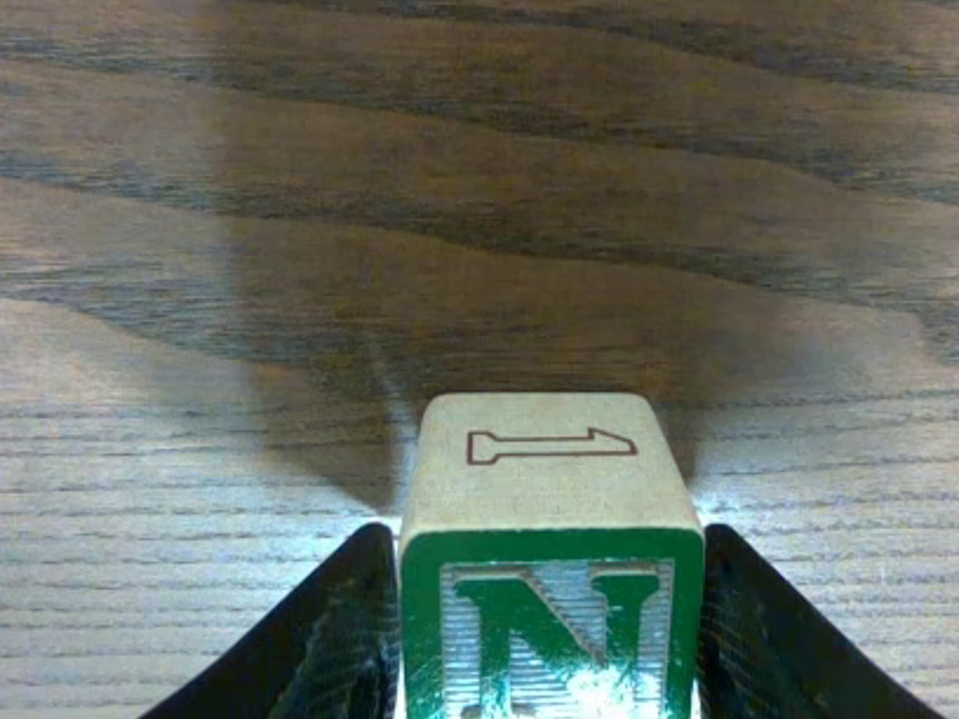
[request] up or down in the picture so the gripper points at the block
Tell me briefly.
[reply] The gripper should go up.
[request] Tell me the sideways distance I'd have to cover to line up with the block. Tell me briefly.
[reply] 2 mm to the right or so.
